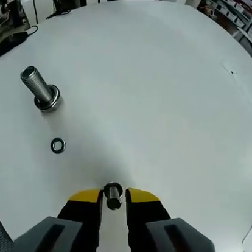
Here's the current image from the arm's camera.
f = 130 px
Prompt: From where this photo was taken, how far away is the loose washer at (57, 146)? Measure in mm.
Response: 134

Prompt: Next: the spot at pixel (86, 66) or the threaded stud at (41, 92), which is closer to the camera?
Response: threaded stud at (41, 92)

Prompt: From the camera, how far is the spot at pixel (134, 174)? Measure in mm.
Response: 135

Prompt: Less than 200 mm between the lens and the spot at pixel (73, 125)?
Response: Yes

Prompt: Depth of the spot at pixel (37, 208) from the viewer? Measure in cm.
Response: 10.4

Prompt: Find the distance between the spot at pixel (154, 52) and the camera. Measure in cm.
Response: 20.8

